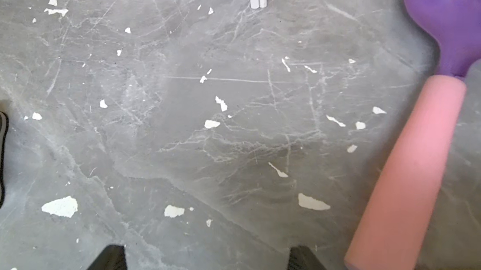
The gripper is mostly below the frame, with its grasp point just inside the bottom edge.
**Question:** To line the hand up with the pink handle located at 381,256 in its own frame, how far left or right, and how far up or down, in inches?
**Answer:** It's 3.1in to the right and 1.2in down in the gripper's frame.

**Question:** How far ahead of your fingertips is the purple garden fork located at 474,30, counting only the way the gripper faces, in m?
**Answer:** About 0.095m.

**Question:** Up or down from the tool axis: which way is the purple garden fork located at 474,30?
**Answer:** The gripper should go up.

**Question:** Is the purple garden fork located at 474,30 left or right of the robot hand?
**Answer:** I'd say right.

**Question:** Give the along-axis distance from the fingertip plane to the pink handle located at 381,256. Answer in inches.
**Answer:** 1.0in more.

